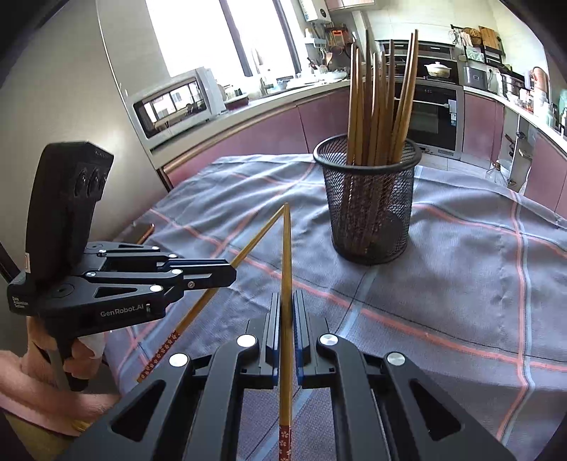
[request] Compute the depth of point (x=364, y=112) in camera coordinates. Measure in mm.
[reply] Its depth is about 168mm.
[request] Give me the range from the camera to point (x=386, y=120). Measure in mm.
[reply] The camera is 157mm from point (x=386, y=120).
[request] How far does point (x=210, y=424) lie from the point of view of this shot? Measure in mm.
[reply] Its depth is about 41mm.
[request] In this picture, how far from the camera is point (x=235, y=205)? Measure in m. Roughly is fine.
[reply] 0.31m.
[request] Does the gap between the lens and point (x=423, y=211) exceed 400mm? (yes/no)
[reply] No
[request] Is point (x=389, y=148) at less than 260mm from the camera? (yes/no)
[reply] Yes
